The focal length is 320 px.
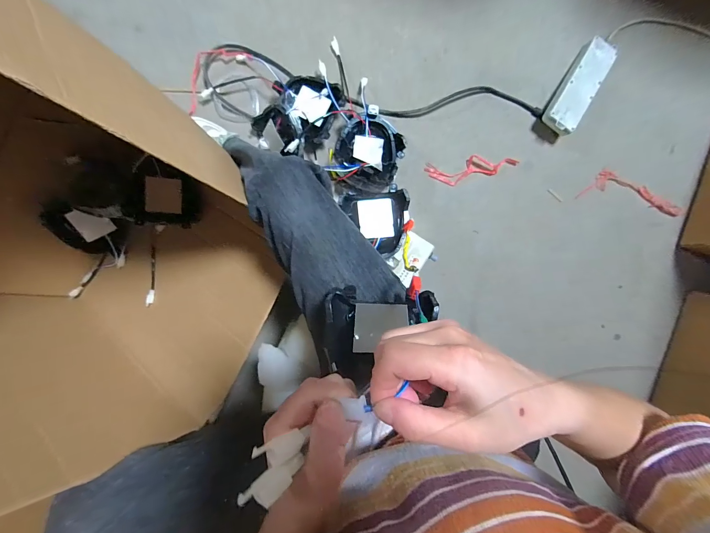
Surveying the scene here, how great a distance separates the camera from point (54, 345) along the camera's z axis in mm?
629

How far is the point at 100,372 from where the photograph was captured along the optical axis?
62.1 cm

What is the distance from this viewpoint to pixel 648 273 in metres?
0.901

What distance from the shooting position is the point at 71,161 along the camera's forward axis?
0.642 meters

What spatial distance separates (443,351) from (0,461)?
0.599 metres

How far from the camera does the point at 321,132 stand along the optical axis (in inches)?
28.67

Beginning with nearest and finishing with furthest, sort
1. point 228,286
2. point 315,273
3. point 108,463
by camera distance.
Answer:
point 315,273 → point 108,463 → point 228,286

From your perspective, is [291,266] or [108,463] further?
[108,463]

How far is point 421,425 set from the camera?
0.517ft

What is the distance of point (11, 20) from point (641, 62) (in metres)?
1.231

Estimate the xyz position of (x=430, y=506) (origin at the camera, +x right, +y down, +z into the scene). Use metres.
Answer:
(0.052, 0.164, 0.216)

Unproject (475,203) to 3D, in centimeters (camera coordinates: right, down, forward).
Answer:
(30.9, -16.1, 81.0)

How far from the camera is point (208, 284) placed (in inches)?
27.76

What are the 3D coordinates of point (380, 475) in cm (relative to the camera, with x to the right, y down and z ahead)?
(2.3, 18.2, 27.4)

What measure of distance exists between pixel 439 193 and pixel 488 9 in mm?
444

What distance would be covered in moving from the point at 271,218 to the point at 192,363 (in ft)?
1.461

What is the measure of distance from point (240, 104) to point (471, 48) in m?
0.578

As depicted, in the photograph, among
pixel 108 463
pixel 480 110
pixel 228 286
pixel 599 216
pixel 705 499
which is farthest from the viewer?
pixel 599 216

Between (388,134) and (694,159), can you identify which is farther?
(694,159)

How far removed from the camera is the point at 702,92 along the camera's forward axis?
794 mm

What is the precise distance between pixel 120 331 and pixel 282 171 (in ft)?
1.995

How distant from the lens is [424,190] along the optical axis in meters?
0.802
